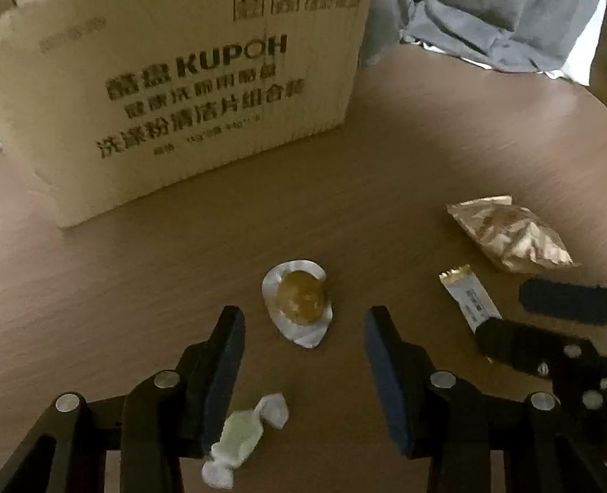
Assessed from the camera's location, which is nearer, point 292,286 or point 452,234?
point 292,286

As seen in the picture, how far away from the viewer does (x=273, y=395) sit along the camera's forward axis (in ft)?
0.49

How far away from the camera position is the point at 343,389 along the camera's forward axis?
6.24 inches

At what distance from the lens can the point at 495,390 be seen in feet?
0.52

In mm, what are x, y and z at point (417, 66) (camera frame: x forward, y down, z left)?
(347, -207, -133)

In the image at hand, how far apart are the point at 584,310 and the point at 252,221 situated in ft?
0.63

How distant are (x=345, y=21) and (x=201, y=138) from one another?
0.380 feet

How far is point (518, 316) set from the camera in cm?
18.3

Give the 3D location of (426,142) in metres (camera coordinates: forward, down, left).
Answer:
(0.266, -0.085, -0.102)

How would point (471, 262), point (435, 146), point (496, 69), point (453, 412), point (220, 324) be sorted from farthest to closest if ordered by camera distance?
1. point (496, 69)
2. point (435, 146)
3. point (471, 262)
4. point (220, 324)
5. point (453, 412)

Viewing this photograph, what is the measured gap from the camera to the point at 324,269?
19.3 cm

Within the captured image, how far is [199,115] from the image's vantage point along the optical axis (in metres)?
0.19

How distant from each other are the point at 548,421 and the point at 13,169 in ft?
1.22

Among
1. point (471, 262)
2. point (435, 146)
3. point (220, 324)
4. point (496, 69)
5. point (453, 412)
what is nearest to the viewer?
point (453, 412)

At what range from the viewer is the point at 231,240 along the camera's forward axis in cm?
20.2

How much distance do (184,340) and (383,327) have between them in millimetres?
108

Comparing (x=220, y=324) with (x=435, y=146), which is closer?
(x=220, y=324)

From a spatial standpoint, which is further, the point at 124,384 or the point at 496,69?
the point at 496,69

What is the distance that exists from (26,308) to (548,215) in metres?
0.39

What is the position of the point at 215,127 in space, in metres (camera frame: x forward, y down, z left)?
(0.200, -0.073, 0.055)

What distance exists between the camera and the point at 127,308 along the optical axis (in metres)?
0.17

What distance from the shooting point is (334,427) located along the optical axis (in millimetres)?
148

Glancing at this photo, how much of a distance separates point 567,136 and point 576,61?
0.736 feet
